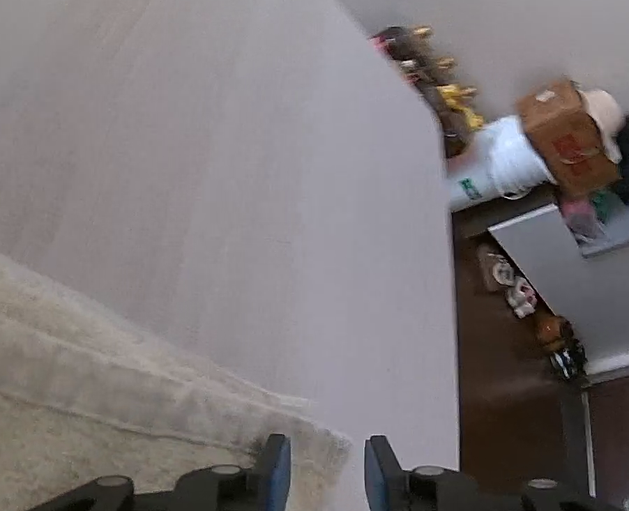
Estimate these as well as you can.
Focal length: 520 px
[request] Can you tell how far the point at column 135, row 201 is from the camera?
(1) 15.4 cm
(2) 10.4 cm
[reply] 1
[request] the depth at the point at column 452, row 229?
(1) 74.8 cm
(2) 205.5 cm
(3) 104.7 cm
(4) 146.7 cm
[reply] 2
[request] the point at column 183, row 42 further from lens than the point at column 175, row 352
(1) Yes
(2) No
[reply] 1
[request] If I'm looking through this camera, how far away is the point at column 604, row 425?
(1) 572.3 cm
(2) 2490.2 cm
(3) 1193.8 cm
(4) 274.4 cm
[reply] 4
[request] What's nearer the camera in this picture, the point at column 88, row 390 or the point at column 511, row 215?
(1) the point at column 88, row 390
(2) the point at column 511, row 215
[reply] 1
